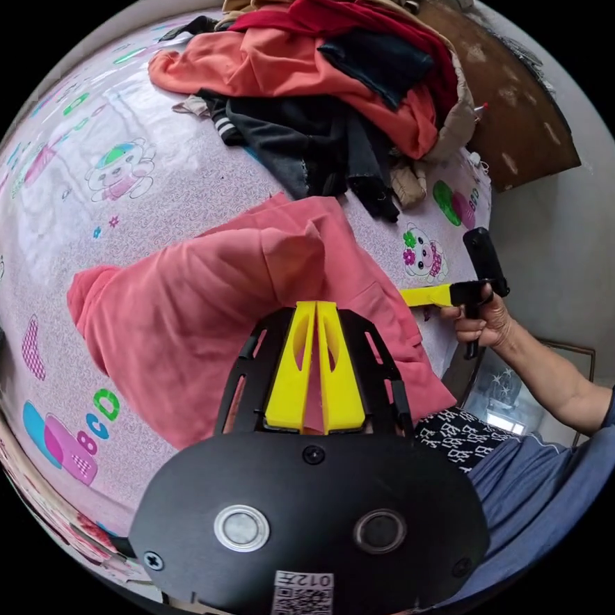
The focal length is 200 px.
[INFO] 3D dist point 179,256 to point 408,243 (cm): 35.6
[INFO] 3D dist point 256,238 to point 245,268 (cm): 2.2
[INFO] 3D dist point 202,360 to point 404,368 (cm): 20.9
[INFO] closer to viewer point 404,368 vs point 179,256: point 179,256
